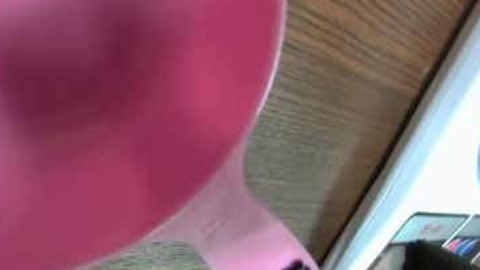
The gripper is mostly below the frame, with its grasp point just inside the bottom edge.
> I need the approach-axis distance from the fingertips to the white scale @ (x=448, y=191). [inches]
3.1
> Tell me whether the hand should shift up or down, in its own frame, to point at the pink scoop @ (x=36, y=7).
up
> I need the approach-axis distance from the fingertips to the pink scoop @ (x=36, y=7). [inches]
0.5
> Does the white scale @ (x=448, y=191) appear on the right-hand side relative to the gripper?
yes
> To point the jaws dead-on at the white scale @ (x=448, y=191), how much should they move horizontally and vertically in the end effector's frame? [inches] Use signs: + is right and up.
(3.9, -1.6)
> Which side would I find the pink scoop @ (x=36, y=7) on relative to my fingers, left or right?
left
